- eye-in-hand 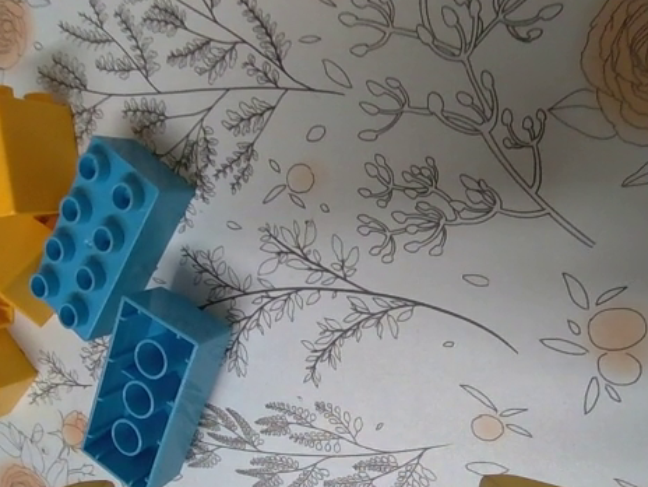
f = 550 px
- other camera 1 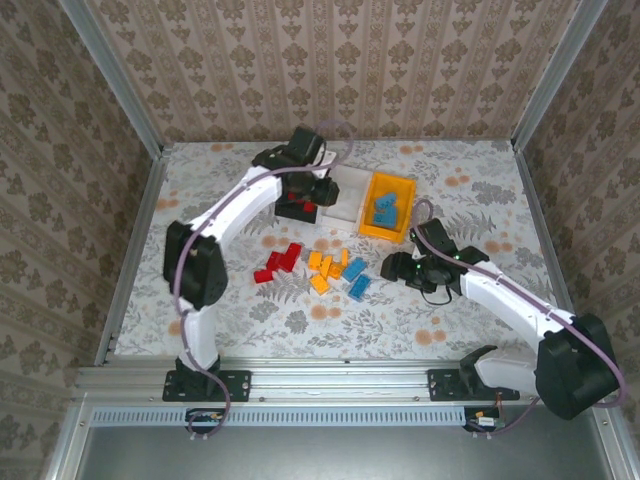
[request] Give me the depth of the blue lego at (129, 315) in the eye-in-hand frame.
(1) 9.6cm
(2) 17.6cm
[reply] (2) 17.6cm
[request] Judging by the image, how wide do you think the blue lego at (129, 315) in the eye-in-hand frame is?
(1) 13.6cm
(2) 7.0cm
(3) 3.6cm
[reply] (3) 3.6cm
